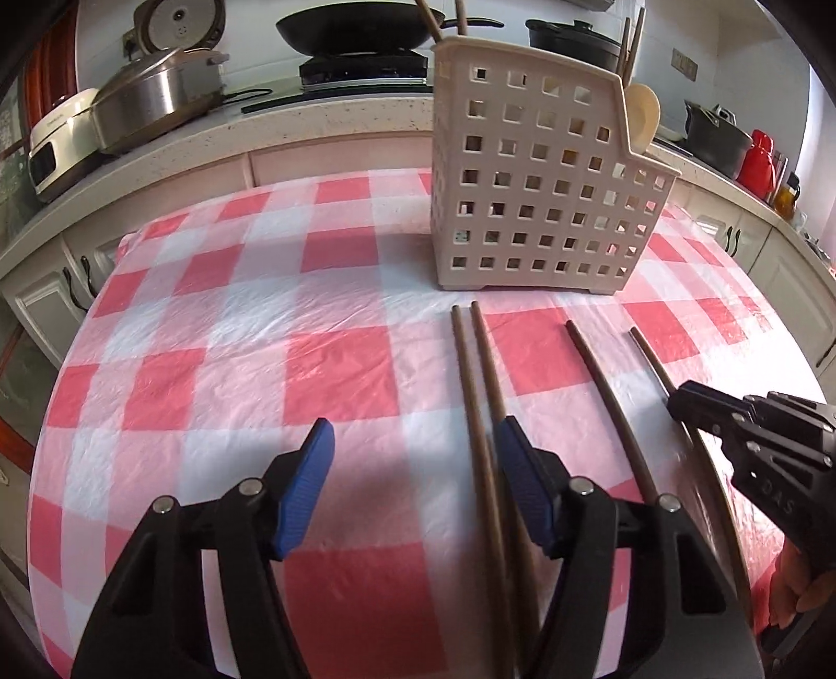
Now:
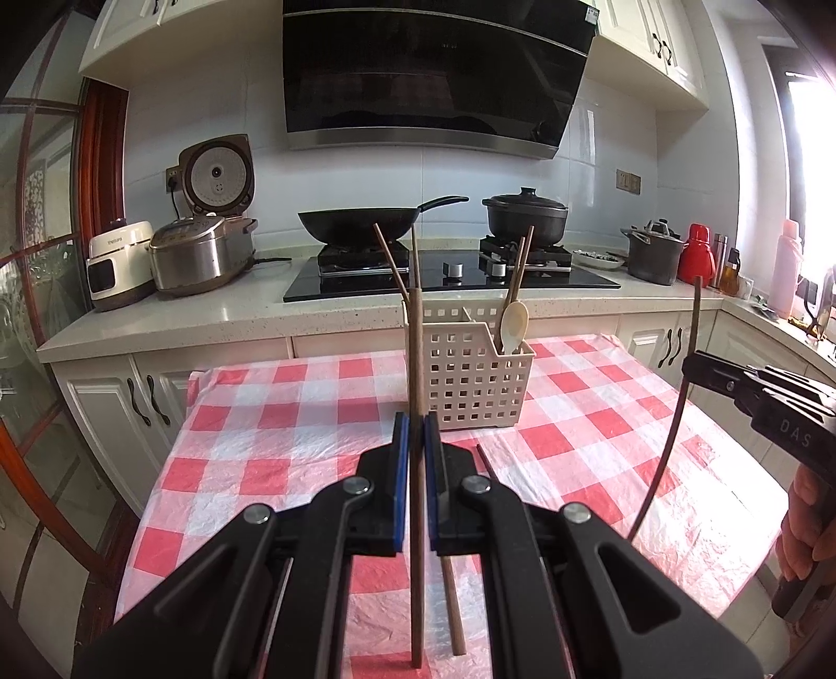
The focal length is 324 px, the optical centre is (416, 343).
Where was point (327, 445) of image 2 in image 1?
[277, 313]
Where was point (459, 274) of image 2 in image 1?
hidden
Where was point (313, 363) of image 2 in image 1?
[280, 189]
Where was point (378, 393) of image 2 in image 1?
[378, 221]
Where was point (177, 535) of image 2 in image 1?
[57, 509]
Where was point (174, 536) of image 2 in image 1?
[55, 512]
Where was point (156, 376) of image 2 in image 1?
[91, 254]
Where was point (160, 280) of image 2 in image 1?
[102, 138]
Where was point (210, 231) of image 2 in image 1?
[160, 63]
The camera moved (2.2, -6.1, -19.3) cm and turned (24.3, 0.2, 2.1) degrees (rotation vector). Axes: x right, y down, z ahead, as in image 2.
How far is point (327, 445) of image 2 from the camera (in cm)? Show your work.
In image 1: (277, 313)
Lens distortion: too large to triangulate
Depth by eye ≈ 37.0 cm
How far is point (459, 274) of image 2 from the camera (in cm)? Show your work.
In image 1: hidden, so can't triangulate
Depth by eye ≈ 66.3 cm
